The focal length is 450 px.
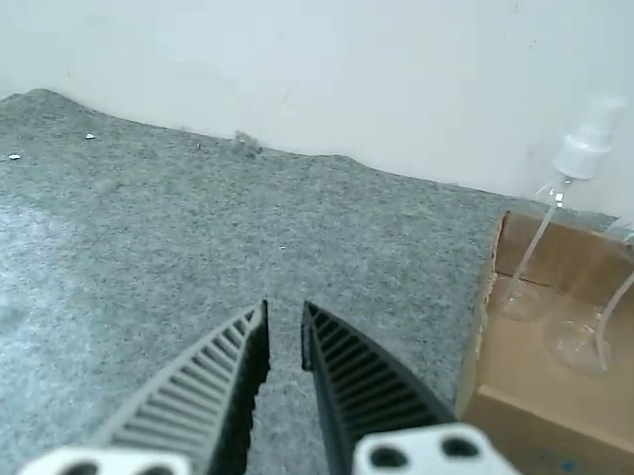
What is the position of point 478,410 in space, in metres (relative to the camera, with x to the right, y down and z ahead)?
(0.088, 0.094, 0.246)

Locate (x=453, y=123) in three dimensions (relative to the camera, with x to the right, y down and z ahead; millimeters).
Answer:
(158, -132, 523)

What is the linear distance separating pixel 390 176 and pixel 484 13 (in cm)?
18.2

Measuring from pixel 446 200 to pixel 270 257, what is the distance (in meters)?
0.21

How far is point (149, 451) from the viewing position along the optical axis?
2.99 inches

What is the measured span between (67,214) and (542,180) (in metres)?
0.51

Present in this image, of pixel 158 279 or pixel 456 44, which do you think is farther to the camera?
pixel 456 44

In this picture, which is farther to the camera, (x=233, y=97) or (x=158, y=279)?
(x=233, y=97)

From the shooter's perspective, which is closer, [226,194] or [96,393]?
[96,393]

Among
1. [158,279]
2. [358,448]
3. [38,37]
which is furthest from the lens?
[38,37]

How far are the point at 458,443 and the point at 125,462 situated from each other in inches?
2.17

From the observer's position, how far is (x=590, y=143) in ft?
0.84

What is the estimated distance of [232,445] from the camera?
89 millimetres

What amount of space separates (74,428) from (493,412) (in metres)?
0.24

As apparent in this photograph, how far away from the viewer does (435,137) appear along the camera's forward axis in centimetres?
53.8

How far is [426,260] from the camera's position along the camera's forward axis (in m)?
0.41

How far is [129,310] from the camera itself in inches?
13.00

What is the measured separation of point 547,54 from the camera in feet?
1.48

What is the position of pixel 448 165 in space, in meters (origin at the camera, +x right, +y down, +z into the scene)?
(0.162, -0.089, 0.554)

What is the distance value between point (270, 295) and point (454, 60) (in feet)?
1.05

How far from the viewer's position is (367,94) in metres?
0.53

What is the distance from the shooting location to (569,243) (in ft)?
1.23

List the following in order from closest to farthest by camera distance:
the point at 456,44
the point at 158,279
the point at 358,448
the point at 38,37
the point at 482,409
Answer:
the point at 358,448 < the point at 482,409 < the point at 158,279 < the point at 456,44 < the point at 38,37
